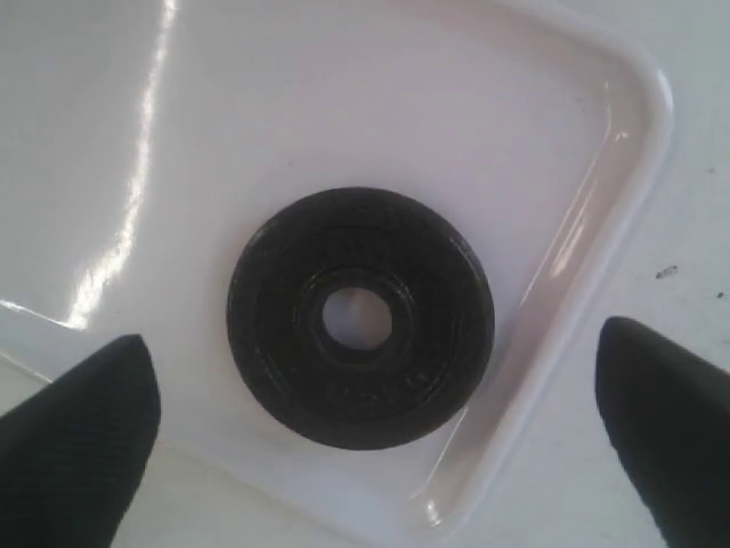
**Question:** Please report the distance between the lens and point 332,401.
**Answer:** about 0.208 m

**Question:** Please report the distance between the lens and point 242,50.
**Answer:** about 0.215 m

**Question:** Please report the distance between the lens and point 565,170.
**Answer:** about 0.202 m

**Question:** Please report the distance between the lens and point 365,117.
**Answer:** about 0.210 m

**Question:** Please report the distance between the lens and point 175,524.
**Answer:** about 0.230 m

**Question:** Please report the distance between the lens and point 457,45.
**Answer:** about 0.205 m

